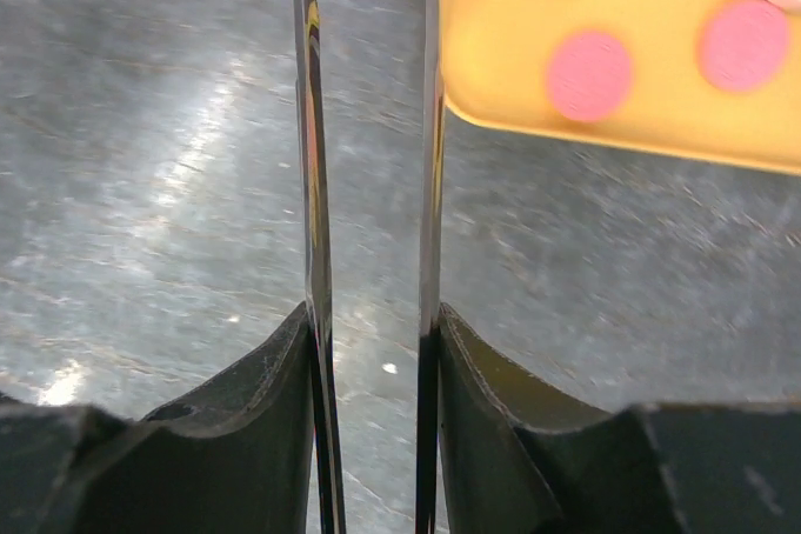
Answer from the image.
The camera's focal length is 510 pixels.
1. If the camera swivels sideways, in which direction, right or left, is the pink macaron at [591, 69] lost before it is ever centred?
left
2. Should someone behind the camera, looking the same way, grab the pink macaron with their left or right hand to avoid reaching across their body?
right
